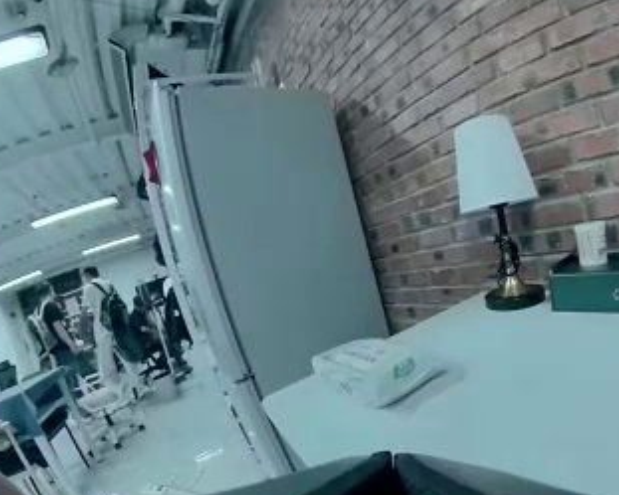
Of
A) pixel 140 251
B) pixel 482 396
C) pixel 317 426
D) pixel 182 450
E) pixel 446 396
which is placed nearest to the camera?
pixel 482 396

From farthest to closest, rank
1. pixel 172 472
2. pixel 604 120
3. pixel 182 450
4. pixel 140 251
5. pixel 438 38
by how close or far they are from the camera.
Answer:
pixel 140 251 → pixel 182 450 → pixel 172 472 → pixel 438 38 → pixel 604 120

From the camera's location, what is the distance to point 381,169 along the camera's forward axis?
100.9cm

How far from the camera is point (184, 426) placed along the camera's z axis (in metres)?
2.320

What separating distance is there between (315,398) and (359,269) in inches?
25.47

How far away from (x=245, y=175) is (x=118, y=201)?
4.157 m

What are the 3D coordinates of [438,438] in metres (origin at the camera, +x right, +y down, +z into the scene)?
(0.121, 0.188, 0.239)

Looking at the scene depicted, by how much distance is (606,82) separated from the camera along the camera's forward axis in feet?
1.218

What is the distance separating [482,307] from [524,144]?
0.386m

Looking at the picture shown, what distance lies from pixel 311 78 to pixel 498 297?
3.941 feet

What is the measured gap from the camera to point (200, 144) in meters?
0.857

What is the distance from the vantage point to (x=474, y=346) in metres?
0.406

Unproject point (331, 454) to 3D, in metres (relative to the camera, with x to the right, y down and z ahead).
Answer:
(0.014, 0.219, 0.276)

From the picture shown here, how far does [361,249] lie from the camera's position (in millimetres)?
1043

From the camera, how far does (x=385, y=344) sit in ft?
1.384

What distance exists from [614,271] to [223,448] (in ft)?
7.425

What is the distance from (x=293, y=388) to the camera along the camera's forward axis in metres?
0.480

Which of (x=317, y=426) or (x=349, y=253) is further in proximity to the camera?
(x=349, y=253)

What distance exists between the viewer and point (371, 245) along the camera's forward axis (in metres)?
1.140

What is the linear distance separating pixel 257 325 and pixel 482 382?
26.07 inches

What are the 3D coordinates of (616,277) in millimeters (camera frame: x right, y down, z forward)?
(464, 27, 312)

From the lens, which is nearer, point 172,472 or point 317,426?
point 317,426

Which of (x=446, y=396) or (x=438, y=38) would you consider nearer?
(x=446, y=396)
